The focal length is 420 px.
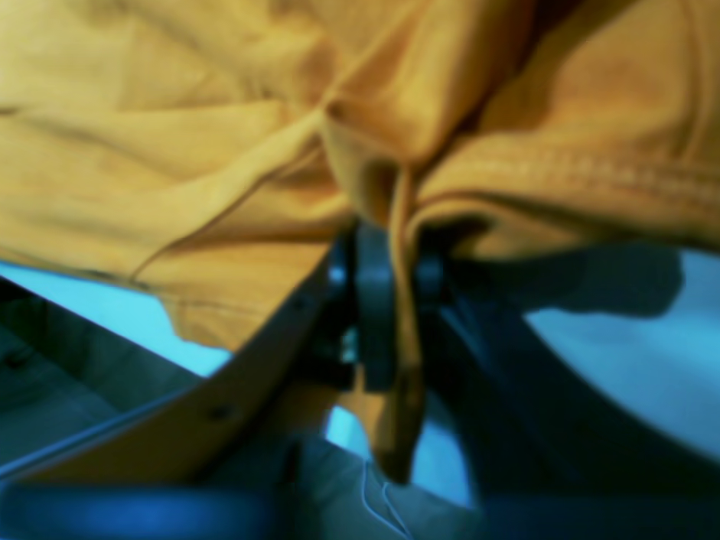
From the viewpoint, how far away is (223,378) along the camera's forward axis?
0.218 ft

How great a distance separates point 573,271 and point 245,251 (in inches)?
4.24

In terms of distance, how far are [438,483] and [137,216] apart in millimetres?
152

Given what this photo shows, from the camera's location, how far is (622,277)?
0.095 m

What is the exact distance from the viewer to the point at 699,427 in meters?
0.092

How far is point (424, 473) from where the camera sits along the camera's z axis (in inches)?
5.40

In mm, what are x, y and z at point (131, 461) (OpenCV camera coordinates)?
(-27, 23, 51)

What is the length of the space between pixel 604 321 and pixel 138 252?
17.1 centimetres

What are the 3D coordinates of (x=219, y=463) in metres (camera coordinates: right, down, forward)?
(-0.017, 0.023, 0.052)

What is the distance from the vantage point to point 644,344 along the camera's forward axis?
95 mm

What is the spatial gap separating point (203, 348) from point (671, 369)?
0.546ft

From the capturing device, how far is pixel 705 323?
0.287ft

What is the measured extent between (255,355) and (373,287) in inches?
1.19

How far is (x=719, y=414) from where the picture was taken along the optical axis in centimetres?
8.9

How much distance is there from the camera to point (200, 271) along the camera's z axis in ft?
0.530

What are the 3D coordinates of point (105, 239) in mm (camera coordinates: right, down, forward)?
(-110, -13, 191)

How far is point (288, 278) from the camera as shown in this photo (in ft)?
0.476

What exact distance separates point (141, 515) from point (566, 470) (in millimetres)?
44
